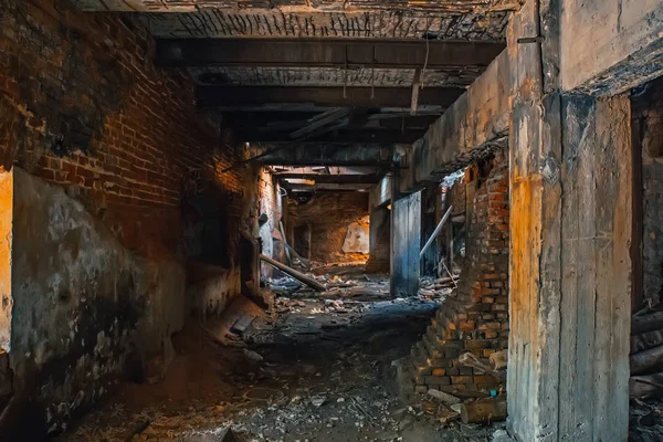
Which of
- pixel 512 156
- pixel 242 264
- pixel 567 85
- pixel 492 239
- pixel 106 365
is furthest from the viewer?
pixel 242 264

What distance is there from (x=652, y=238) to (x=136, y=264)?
18.3 ft

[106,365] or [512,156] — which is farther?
[106,365]

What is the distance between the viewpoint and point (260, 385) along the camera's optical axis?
414cm

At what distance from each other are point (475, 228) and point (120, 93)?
3.60 metres

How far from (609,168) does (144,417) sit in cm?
368

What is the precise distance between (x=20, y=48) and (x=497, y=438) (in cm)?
370

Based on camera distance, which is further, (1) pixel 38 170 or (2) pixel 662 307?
(2) pixel 662 307

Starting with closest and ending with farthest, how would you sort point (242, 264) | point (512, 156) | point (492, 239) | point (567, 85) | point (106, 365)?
point (567, 85) → point (512, 156) → point (106, 365) → point (492, 239) → point (242, 264)

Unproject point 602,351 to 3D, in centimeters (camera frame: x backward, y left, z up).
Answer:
(-219, -154, -75)

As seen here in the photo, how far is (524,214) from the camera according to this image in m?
2.26

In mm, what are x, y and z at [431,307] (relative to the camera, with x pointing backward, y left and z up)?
(-7598, -1977, -1715)

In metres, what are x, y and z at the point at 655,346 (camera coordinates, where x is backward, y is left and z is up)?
(-3.51, -2.96, -1.14)

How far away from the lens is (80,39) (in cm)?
261

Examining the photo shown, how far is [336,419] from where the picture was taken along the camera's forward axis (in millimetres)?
3434

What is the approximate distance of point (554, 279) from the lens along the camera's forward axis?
7.00ft

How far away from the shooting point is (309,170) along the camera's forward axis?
1014cm

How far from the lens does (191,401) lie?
3.53 m

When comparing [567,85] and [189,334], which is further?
[189,334]

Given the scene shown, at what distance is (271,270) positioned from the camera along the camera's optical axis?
1190 centimetres

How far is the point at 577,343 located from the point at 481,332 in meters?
1.72

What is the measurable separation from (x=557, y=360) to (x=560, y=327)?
19 cm

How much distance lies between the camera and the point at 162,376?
363 cm
